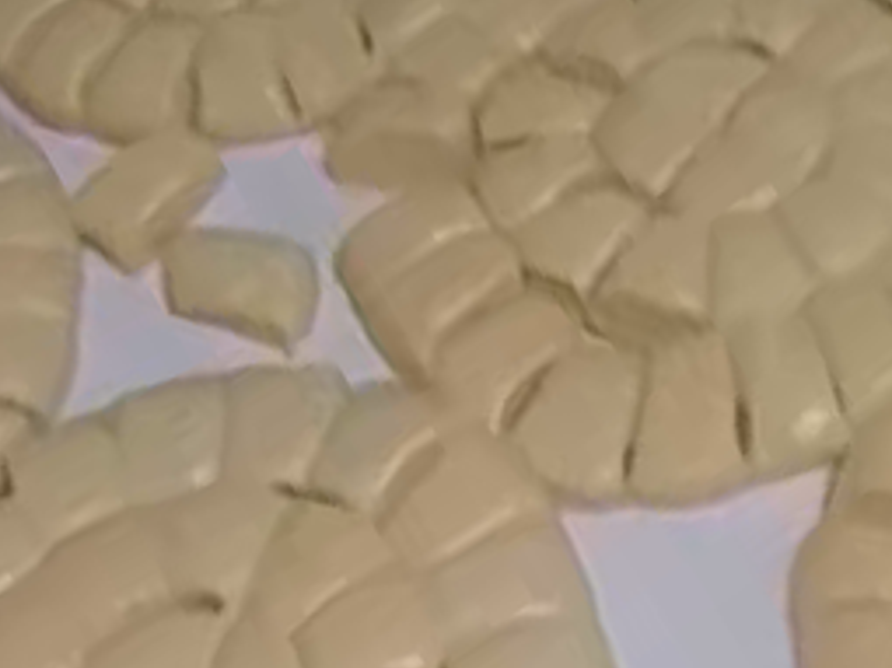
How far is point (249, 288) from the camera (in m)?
0.835
